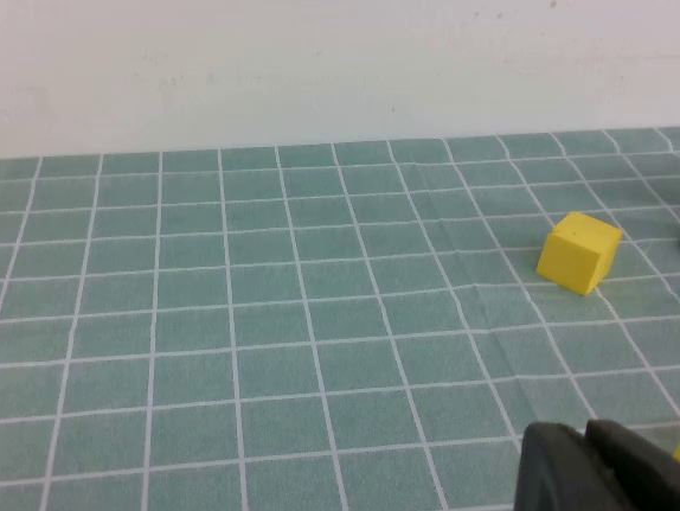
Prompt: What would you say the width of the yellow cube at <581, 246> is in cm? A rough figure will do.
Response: Somewhere near 5 cm.

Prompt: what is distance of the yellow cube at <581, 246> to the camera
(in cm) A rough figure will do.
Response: Looks like 46 cm.

